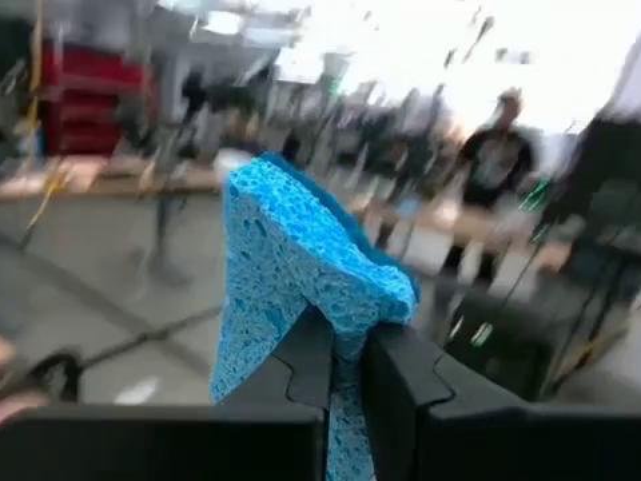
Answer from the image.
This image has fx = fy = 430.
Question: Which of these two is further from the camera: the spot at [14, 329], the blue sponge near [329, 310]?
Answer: I think the spot at [14, 329].

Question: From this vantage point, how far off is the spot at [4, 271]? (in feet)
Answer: Estimated at 9.3 ft.

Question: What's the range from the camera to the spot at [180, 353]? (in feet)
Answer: Somewhere near 7.7 ft.

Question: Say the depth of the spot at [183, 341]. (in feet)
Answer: It's 8.0 ft away.

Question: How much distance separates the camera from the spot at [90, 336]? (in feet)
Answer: Close to 7.7 ft.

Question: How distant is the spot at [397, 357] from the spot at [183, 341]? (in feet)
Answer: Best guess: 8.4 ft.

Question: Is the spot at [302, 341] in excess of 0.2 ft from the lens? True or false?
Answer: True.

